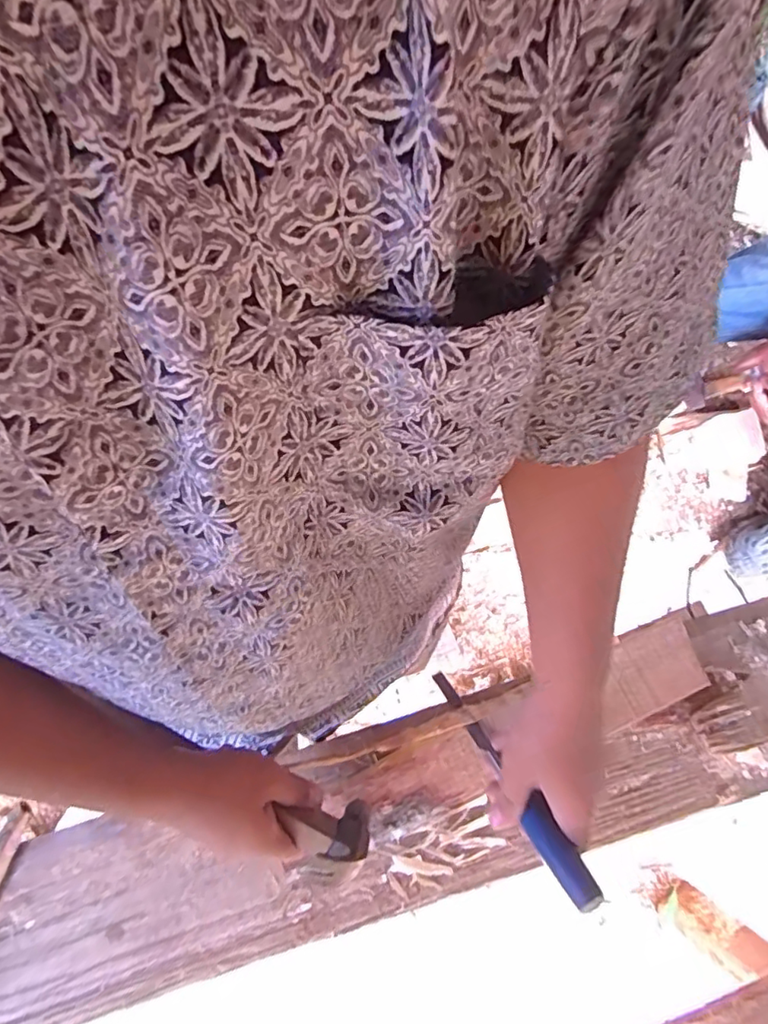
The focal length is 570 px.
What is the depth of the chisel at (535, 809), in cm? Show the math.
Edges: (442, 672), (594, 908)
Actual size ≈ 23.6 cm
Size in the image = √((594 - 442)² + (908 - 672)²) = 281 px
Depth = focal length · actual size / size in the image = 570 · 23.6 / 281 = 47.9 cm
